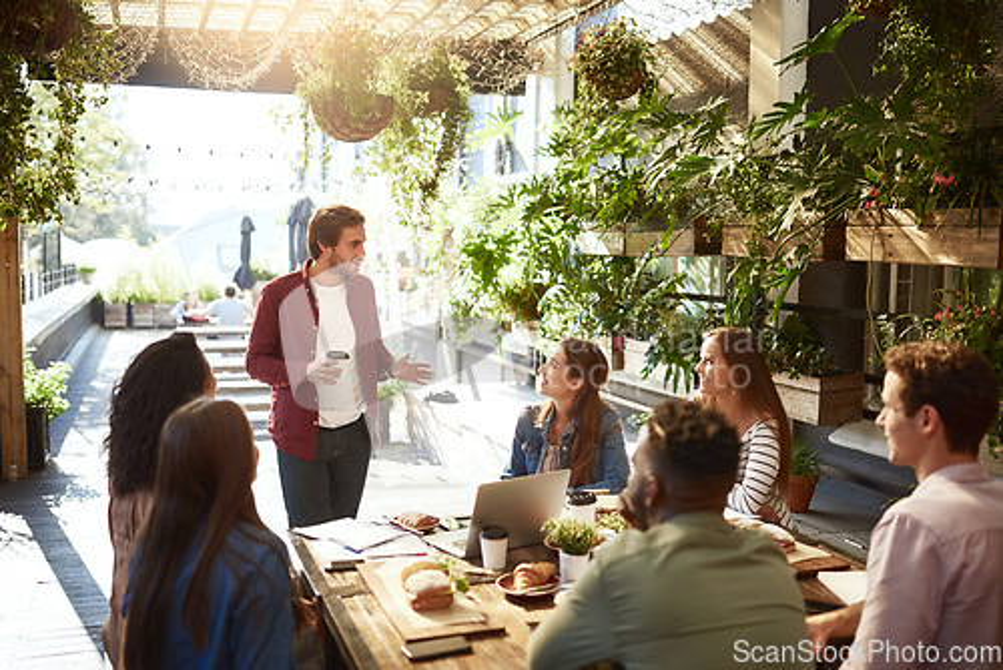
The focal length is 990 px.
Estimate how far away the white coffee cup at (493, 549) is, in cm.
265.6
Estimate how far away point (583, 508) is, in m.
2.953
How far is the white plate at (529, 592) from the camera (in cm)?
246.3
